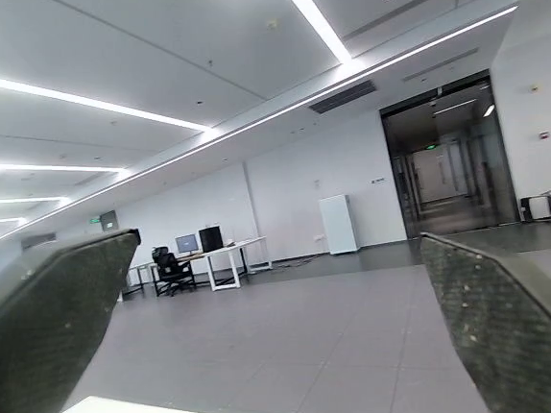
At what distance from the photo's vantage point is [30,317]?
53 mm

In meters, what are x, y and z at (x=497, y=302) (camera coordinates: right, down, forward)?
(0.047, 0.020, 0.060)

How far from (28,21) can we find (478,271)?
2.535 metres

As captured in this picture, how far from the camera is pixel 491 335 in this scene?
0.061 metres

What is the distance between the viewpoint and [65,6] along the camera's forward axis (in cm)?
175.0

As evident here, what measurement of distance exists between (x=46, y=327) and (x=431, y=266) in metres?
0.097

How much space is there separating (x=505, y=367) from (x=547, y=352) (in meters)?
0.012

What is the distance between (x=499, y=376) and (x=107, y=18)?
2485 mm

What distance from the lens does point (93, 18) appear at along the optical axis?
74.24 inches

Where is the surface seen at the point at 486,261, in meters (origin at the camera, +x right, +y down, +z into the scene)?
(0.047, 0.012, 0.064)

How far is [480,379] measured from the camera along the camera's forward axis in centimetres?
6.4

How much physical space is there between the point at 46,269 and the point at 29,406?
0.082 ft

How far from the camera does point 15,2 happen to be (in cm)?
163.0

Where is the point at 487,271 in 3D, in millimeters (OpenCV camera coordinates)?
(47, 14, 63)

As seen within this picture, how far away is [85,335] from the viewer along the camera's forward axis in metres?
0.068

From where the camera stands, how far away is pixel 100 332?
0.245ft

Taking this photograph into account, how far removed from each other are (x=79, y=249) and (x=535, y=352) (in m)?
0.095

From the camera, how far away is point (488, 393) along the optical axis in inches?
2.41
